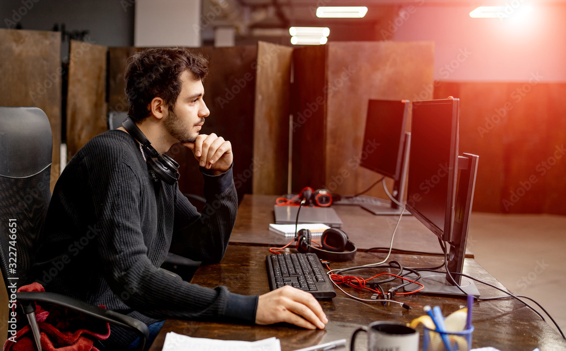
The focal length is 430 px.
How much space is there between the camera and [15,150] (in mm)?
1295

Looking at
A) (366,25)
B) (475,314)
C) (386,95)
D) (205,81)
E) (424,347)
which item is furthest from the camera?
(366,25)

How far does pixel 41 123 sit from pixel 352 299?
3.66 feet

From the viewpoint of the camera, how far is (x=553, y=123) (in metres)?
5.54

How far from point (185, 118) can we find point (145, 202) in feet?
1.07

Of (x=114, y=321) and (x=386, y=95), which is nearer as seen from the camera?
(x=114, y=321)

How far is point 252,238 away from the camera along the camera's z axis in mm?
1693

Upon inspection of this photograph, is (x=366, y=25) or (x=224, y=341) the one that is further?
(x=366, y=25)

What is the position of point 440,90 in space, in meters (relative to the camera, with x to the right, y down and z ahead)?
(2.03, -1.09, 5.52)

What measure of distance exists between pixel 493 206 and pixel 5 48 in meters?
5.68

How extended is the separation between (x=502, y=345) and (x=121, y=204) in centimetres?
93

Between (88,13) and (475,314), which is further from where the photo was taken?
(88,13)

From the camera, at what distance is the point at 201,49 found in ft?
12.6

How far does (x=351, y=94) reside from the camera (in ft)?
10.9

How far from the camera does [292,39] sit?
31.0 feet

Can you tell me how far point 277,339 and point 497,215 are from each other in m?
5.60

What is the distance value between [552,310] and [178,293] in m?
3.01

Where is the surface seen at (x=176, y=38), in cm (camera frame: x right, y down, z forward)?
(-123, -159, 496)

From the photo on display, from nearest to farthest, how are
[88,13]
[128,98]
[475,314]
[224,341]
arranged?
[224,341] → [475,314] → [128,98] → [88,13]

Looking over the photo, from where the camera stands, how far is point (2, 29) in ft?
11.0

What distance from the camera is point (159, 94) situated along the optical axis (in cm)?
138

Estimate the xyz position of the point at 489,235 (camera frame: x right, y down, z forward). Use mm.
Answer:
(2301, 671, 4777)

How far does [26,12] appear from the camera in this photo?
175 inches
